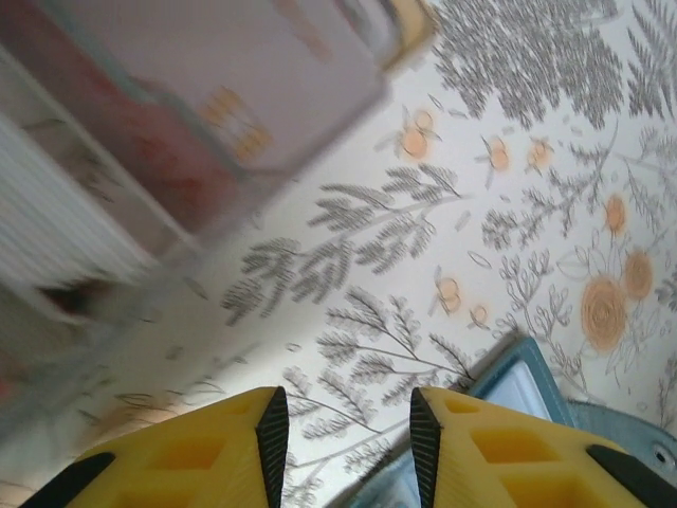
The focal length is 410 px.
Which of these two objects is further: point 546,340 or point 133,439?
point 546,340

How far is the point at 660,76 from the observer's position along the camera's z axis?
0.852ft

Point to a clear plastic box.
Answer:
(62, 243)

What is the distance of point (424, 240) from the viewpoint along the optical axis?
0.533ft

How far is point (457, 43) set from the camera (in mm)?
178

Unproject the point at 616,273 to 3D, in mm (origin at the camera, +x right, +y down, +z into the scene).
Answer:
(150, 10, 223)

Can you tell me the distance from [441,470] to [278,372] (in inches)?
2.90

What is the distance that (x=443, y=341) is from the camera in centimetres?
16.4

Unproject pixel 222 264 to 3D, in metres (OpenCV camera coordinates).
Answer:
(-0.036, 0.003, 0.126)

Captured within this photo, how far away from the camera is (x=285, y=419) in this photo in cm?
9.2

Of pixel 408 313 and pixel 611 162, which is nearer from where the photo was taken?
pixel 408 313

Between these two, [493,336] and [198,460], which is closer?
[198,460]

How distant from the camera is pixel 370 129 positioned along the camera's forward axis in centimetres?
15.4

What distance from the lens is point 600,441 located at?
2.52 inches

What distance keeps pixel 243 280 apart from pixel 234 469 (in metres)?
0.075

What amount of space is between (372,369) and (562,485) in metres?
0.094

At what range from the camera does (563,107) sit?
0.210m
